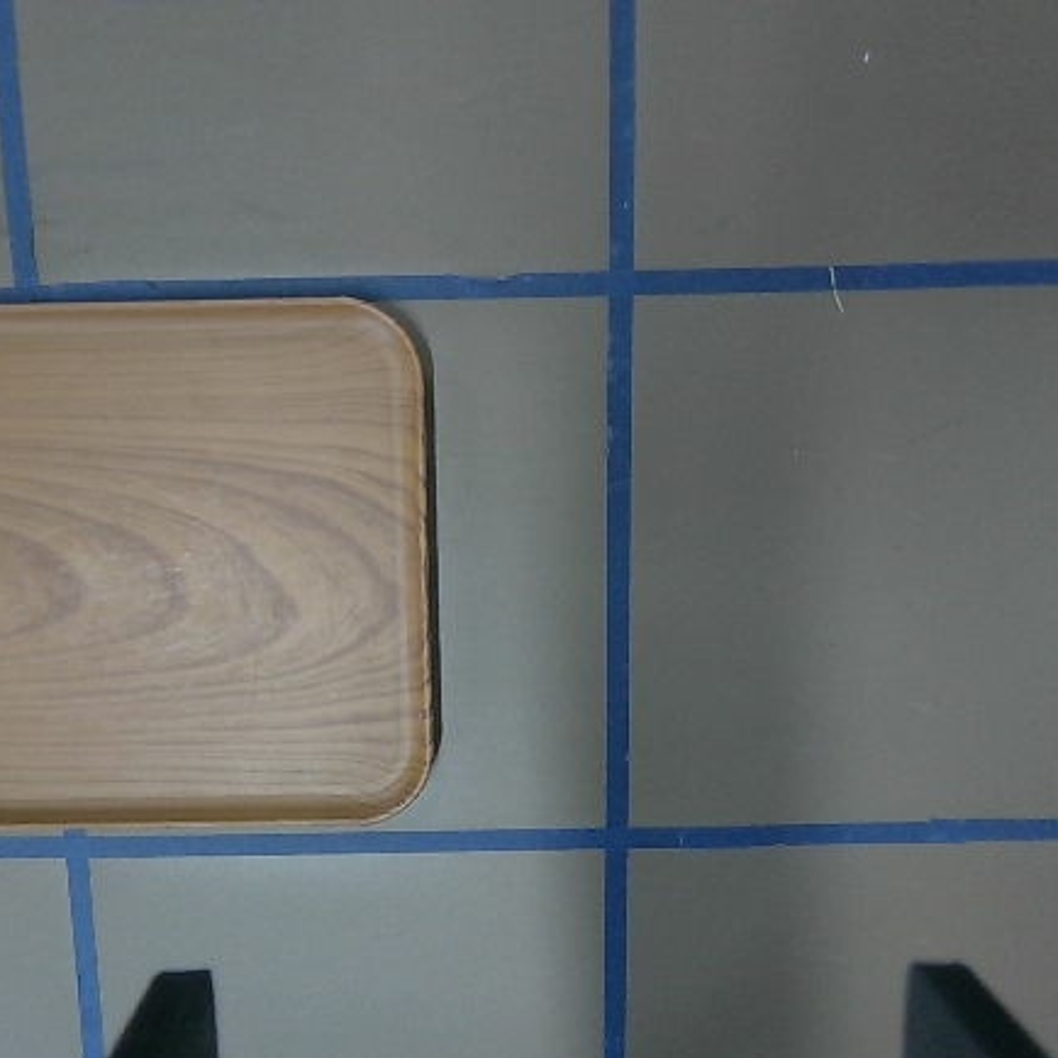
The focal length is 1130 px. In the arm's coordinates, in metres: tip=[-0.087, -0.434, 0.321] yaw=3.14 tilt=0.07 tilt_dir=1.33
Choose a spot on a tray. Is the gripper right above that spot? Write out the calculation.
Tray: at (45, 561)
Spot straight below the gripper: (507, 587)
Gap right in the image ≈ -0.197 m
Gap up in the image ≈ 0.014 m
Image right, in the arm's axes = (cos(yaw), sin(yaw)) = (cos(3.14), sin(3.14)) = (-1.000, 0.002)
Image up, in the arm's axes = (-sin(yaw), cos(yaw)) = (-0.002, -1.000)
Move = gap right × image right + gap up × image up = -0.197 × (-1.000, 0.002) + 0.014 × (-0.002, -1.000) = (0.197, -0.014) m
New position = tip + move = (-0.087, -0.434) + (0.197, -0.014) = (0.110, -0.448) m
Distance to move = √(0.197² + (-0.014)²) = 0.197 m
Lined up (within 0.02 m)? 0.197 ≥ 0.02, so no
